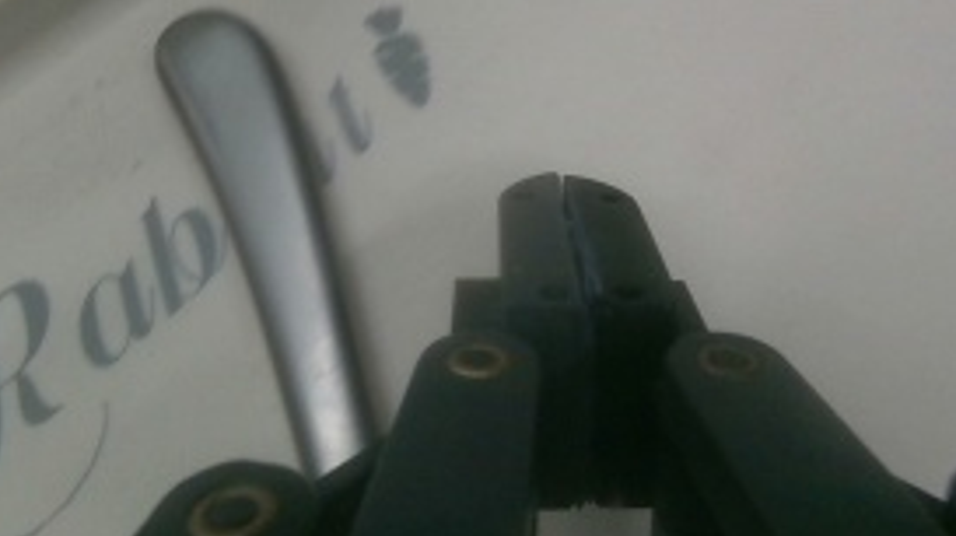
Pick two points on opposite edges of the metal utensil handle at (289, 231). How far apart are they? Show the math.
Physical span ≈ 1.3 cm
Opposite edges: (239, 250), (321, 220)
Span in pixels = √((321 − 239)² + (250 − 220)²) = 87 px
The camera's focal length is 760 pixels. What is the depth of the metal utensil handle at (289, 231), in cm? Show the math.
Distance = focal length × physical span / span in pixels = 760 × 1.3 / 87 = 11.4 cm
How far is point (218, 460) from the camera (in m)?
0.106
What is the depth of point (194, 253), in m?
0.116
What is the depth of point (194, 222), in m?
0.118
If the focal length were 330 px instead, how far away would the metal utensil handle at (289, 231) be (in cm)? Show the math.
Distance = focal length × physical span / span in pixels = 330 × 1.3 / 87 = 4.9 cm
